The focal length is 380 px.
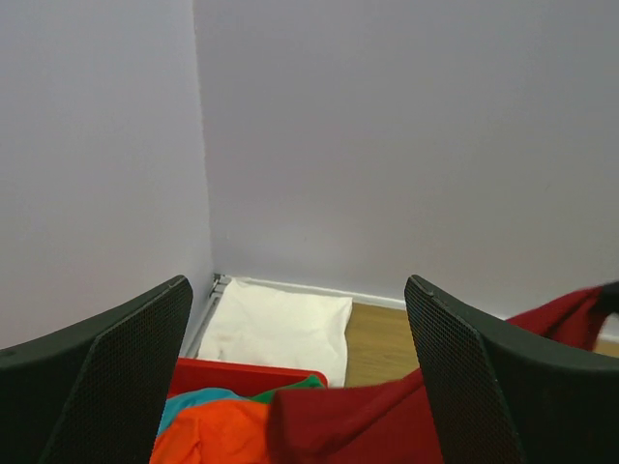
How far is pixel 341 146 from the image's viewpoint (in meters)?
0.704

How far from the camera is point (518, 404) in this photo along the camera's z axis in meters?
0.069

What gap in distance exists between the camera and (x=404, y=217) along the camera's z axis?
2.515 ft

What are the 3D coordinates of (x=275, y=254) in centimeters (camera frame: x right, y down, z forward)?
(-8.4, 4.1, 86.1)

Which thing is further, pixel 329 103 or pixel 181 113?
pixel 329 103

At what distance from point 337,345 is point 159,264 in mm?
351

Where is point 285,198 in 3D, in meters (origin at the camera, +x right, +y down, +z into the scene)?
(-0.054, -0.078, 0.781)

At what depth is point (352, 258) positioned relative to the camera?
839 mm

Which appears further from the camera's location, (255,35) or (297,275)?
(297,275)

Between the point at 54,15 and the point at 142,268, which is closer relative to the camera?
the point at 54,15

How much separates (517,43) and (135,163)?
593mm

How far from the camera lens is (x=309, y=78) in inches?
25.47

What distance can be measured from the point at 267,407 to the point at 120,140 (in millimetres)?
399

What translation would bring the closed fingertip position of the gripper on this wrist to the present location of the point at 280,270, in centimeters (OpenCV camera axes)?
(-6.6, 5.9, 73.4)

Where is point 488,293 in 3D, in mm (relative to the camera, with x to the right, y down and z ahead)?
(394, 126, 840)

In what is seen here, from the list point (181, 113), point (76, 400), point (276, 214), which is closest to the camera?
point (76, 400)

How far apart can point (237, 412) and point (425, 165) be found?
0.522 meters

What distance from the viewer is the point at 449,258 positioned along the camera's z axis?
80.5 centimetres

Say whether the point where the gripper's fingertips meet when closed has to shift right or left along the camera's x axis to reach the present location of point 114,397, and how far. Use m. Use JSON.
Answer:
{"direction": "left", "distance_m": 0.042}

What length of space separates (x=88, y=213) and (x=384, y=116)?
48.6 centimetres

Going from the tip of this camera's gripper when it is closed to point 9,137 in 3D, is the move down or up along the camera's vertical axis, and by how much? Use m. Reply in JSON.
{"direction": "up", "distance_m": 0.100}

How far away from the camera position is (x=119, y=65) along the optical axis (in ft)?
1.426

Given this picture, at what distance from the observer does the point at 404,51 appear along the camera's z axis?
23.82 inches

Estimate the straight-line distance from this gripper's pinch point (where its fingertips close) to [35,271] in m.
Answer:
0.328

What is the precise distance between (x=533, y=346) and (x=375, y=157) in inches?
25.81

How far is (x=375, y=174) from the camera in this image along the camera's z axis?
0.725 m

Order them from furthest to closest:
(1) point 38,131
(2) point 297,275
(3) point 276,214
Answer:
(2) point 297,275 → (3) point 276,214 → (1) point 38,131
